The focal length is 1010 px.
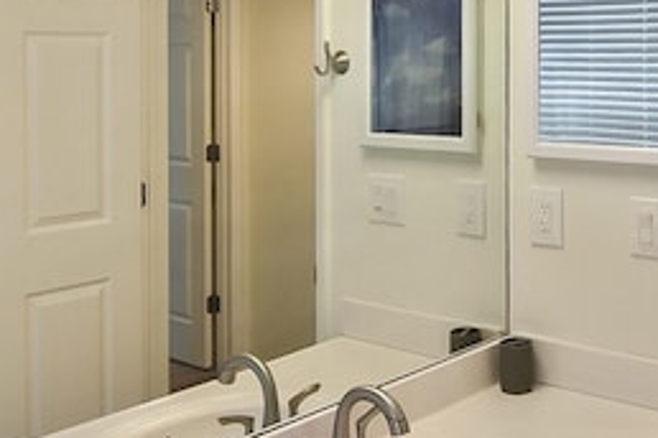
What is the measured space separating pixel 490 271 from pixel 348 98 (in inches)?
21.0

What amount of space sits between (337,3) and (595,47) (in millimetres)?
541

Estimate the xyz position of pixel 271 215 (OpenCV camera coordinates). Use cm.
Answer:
(-10, -1, 187)

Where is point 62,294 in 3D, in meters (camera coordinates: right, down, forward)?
(-0.37, 0.11, 1.52)

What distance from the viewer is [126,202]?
1590 mm

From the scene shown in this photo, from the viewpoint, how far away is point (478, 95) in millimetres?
2232

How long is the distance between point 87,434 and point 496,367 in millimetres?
972

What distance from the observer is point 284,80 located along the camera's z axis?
1.88m

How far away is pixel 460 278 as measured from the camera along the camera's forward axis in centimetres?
219

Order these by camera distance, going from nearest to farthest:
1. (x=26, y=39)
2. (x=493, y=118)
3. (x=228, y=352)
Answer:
(x=26, y=39) < (x=228, y=352) < (x=493, y=118)

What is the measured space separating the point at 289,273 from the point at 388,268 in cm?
27

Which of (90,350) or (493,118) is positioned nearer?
(90,350)

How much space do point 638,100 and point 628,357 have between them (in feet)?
1.75

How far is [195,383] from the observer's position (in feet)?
5.54

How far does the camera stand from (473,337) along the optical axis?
219 cm

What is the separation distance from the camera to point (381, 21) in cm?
209

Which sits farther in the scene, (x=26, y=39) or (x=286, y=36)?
(x=286, y=36)

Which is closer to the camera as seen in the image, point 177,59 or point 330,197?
point 177,59

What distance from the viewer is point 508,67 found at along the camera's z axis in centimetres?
222

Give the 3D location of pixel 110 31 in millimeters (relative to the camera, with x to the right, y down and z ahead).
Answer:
(-307, -270, 1555)

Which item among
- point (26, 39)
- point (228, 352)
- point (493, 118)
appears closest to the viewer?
point (26, 39)

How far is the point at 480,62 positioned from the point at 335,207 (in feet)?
1.68

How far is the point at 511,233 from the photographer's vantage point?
2.24 m
